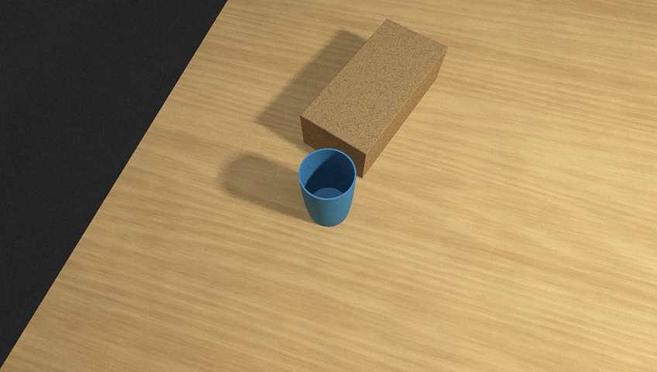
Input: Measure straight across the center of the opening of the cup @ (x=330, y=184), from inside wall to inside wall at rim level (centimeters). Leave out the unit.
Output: 5.0
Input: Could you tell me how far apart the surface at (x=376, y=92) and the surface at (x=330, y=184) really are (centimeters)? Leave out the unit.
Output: 11.5
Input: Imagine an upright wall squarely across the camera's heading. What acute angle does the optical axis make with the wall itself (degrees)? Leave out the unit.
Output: 25
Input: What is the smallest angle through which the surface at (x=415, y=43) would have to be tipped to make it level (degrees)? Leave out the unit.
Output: 0
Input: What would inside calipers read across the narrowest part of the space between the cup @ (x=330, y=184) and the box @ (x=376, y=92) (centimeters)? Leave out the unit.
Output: 2.5
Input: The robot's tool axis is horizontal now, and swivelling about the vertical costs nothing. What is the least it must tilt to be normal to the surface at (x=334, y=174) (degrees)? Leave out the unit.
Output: 2
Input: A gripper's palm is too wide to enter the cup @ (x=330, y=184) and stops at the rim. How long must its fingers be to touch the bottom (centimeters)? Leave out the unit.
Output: 7.9
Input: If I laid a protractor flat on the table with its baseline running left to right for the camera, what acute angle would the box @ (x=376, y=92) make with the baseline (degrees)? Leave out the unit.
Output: 55
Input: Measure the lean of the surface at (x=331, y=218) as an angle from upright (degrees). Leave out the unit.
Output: 3
